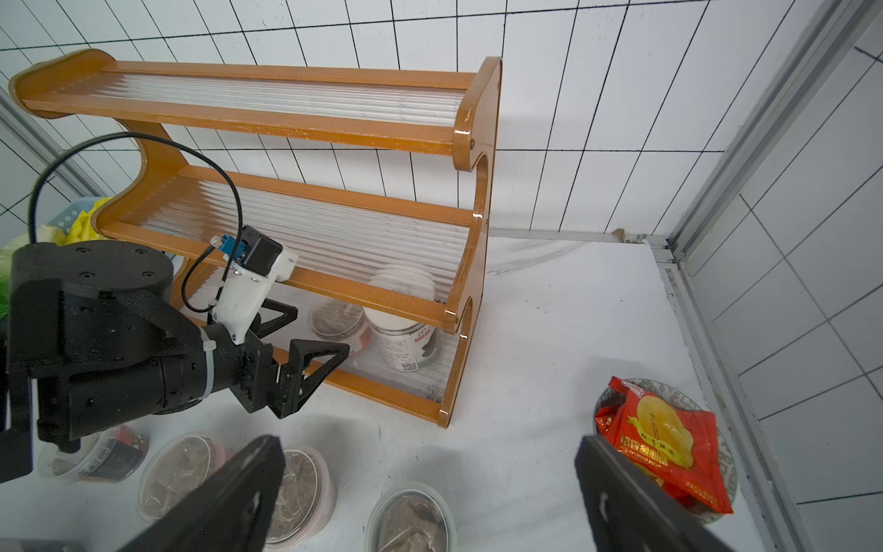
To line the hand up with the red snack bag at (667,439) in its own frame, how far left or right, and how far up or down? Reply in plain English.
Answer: To center the red snack bag at (667,439) on the tool axis, the gripper moves 21.9 centimetres right and 16.6 centimetres down.
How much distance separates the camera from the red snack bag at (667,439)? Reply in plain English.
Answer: The estimated depth of the red snack bag at (667,439) from the camera is 28.5 centimetres.
